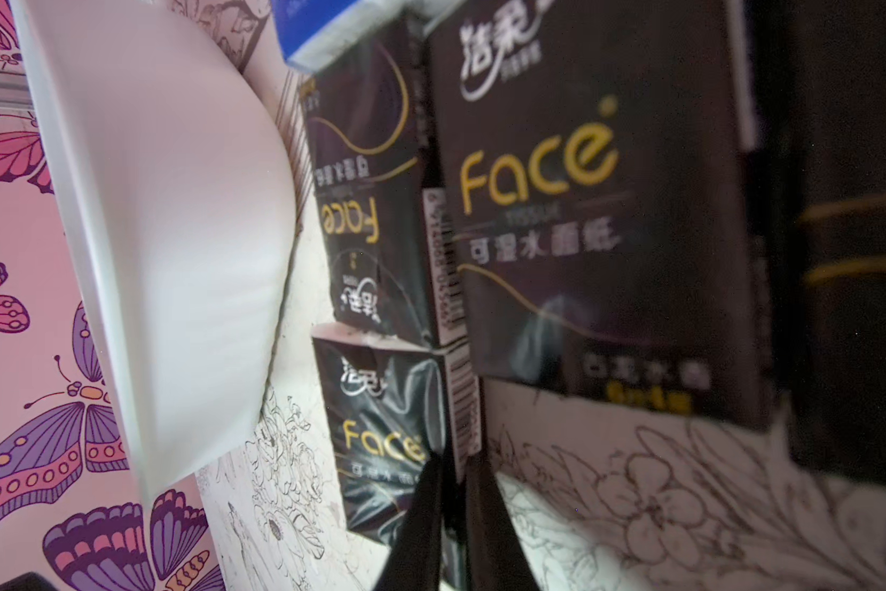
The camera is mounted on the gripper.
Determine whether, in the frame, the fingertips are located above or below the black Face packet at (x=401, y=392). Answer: below
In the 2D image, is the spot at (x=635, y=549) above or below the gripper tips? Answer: below
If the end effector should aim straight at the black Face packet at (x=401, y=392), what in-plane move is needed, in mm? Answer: 13 millimeters to the left, 27 millimeters up
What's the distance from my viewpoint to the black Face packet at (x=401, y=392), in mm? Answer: 85 millimeters
